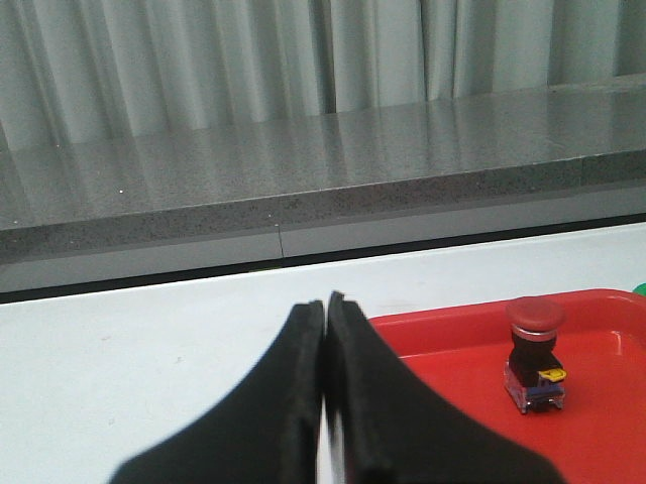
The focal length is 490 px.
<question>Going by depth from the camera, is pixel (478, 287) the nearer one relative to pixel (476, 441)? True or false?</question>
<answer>false</answer>
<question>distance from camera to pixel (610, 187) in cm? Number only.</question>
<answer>61.3</answer>
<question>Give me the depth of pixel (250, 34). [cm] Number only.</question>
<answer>111.4</answer>
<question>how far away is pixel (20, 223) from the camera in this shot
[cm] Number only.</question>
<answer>62.7</answer>
